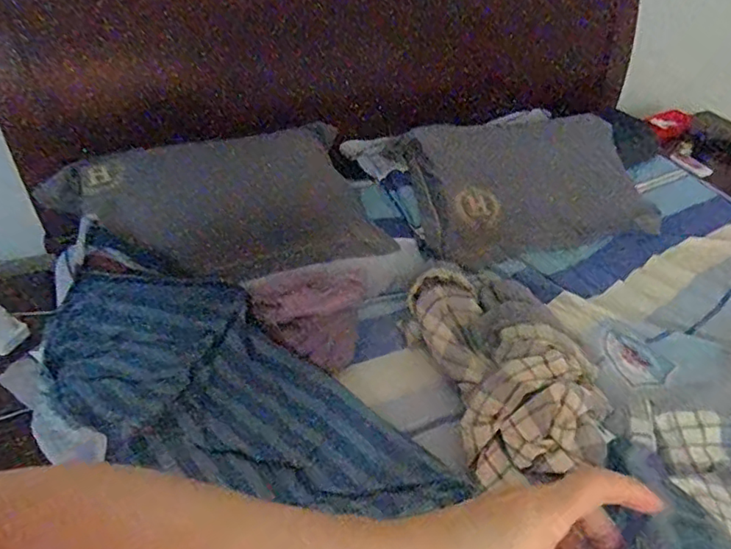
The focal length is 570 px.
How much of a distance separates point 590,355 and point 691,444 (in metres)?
0.239

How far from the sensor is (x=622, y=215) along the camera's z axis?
4.909ft

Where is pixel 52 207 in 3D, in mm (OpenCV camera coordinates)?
(-556, -119, 1013)

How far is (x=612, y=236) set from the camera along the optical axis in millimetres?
1450

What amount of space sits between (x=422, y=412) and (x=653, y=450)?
40.5 centimetres

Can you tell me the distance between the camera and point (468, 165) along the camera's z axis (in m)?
1.441

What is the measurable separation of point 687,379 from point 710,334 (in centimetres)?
16.7

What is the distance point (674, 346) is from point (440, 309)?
20.70 inches

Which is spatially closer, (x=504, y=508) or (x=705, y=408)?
(x=504, y=508)

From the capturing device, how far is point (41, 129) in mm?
800

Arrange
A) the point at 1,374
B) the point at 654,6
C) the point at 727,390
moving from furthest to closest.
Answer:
the point at 654,6, the point at 727,390, the point at 1,374

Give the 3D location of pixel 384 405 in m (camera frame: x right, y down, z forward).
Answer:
(0.037, 0.247, 1.072)

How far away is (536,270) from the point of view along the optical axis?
1356 millimetres

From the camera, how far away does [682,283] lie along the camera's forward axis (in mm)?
1357

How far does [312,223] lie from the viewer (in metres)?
1.236

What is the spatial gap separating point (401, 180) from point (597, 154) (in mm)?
601

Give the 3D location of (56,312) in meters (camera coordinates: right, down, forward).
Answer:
(-0.558, 0.068, 1.032)

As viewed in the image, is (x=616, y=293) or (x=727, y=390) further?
(x=616, y=293)

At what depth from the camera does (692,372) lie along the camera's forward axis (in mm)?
1151

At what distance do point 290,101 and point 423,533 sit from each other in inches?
37.32

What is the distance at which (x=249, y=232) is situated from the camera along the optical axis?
1146mm

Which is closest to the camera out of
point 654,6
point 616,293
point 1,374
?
point 1,374

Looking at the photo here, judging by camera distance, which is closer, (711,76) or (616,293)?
(616,293)
